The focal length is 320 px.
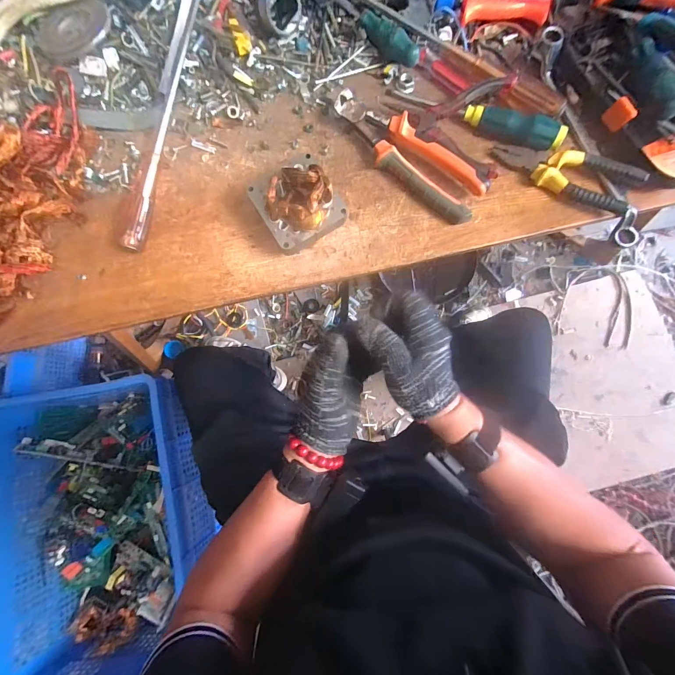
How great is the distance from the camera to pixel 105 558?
0.746m

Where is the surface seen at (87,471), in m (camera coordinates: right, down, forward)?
(-0.599, 0.321, 0.772)

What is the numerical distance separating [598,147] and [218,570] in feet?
2.035

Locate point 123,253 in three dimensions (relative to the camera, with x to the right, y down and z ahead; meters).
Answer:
(-0.246, -0.097, 0.372)

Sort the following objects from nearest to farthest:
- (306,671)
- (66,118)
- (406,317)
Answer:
(306,671) < (406,317) < (66,118)

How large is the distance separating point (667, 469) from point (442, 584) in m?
1.226

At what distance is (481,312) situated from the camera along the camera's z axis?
3.273 feet

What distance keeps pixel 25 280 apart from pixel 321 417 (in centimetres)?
36.4

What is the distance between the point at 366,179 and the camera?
0.378 m

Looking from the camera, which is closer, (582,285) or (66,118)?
(66,118)

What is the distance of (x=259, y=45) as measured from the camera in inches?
15.68

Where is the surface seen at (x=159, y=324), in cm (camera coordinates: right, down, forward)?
(-57.8, -4.4, 104.9)

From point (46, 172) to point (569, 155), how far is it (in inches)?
22.95

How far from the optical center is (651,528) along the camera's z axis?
3.150ft

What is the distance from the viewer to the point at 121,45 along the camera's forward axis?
39.8 centimetres

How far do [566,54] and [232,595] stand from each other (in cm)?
67.4

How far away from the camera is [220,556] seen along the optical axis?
1.070 ft

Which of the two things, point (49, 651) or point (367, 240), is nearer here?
point (367, 240)

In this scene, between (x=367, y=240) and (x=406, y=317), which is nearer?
(x=406, y=317)

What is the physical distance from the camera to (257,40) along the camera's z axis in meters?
0.398

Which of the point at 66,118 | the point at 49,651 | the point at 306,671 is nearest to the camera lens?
the point at 306,671

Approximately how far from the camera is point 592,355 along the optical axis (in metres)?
1.055

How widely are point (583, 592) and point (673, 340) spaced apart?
1231 mm
